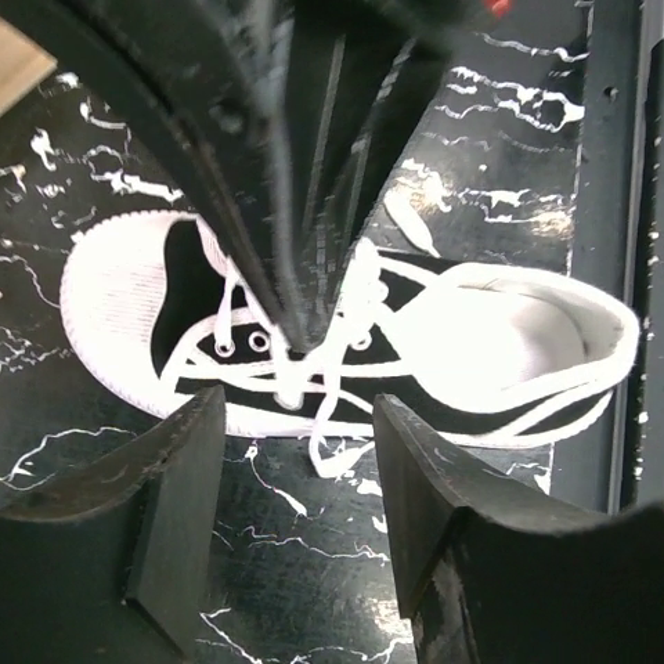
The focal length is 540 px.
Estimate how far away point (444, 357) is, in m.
0.227
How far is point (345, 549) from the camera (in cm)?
25.6
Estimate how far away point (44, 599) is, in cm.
5.5
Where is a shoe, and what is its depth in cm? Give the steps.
Location: (511, 358)
Opposite edges: (61, 309), (608, 403)
Size in the image = √((608 − 61)² + (403 − 309)²) = 555 px
Real size ≈ 23.5 cm
Depth = focal length × real size / size in the image = 540 × 23.5 / 555 = 22.9 cm
